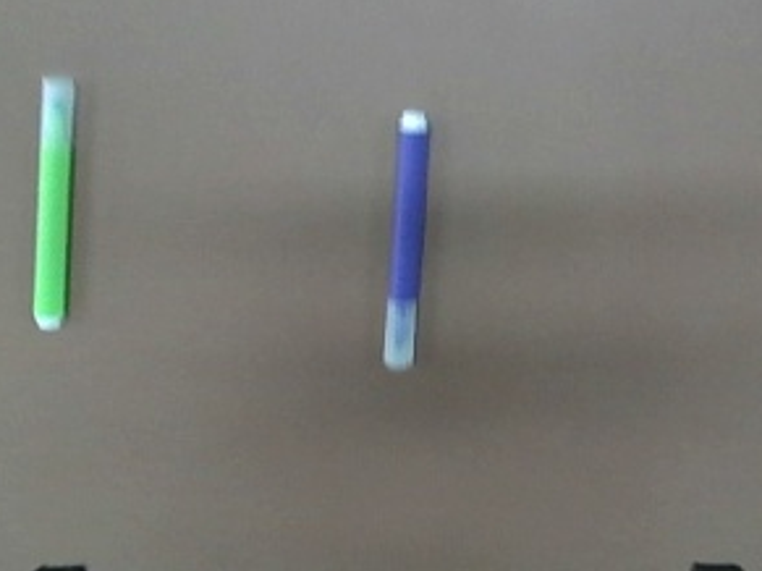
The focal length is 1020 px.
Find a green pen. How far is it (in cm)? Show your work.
Position in the image: (56, 90)
Opposite edges: (49, 331), (59, 77)
Apparent size = √((59 − 49)² + (331 − 77)²) = 254 px
Real size ≈ 13.6 cm
Distance from the camera = focal length × real size / apparent size = 1020 × 13.6 / 254 = 54.6 cm
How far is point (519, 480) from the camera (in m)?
0.560
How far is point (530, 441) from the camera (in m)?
0.555
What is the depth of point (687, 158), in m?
0.518
